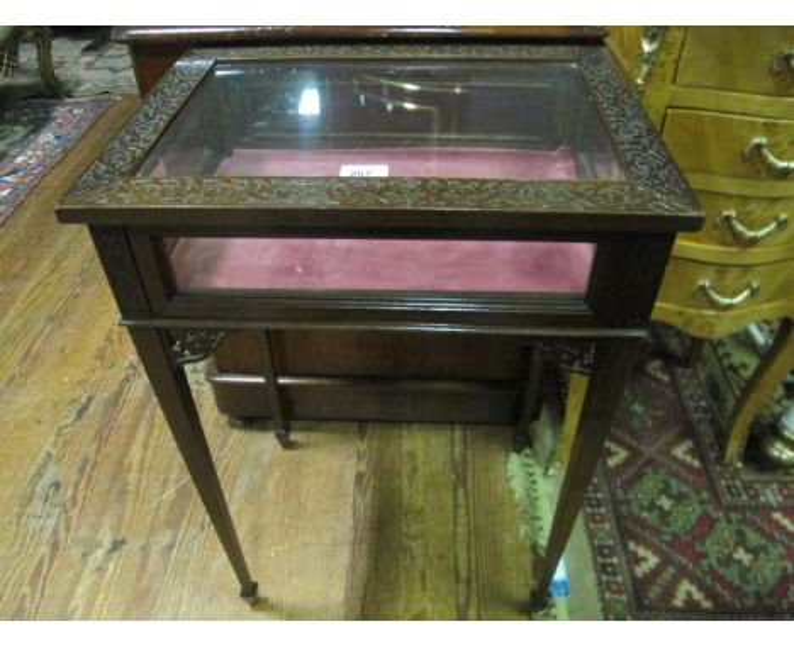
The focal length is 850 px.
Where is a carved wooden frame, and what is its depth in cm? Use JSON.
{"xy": [391, 192], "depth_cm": 77.3}
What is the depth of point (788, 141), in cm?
101.4
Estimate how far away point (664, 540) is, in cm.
132.9
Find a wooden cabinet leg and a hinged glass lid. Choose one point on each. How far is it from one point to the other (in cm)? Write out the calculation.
Wooden cabinet leg: at (190, 445), depth: about 100.2 cm
Hinged glass lid: at (389, 124), depth: about 102.1 cm
Offset in the image plane: about 45.0 cm
Depth offset = 102.1 - 100.2 = 1.9 cm
Straight-line distance = sqrt(offset in the image plane^2 + depth offset^2) = sqrt(45.0^2 + 1.9^2) = 45.0 cm
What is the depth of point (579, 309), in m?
0.832
